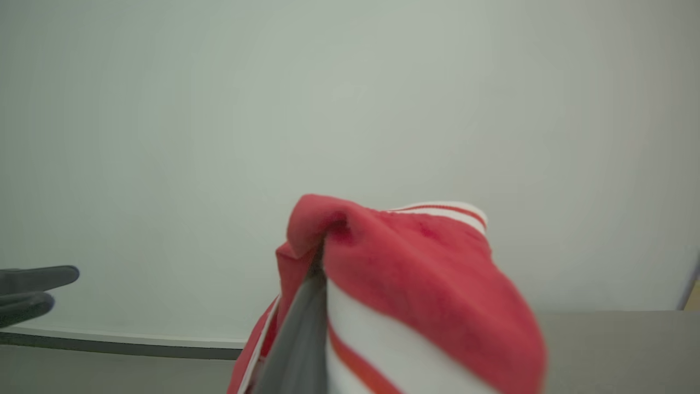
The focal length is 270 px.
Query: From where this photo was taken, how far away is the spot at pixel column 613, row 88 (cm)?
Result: Roughly 69.2 cm
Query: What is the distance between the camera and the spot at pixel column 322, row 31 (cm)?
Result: Roughly 60.2 cm
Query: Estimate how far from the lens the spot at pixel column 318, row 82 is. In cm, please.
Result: Roughly 62.8 cm
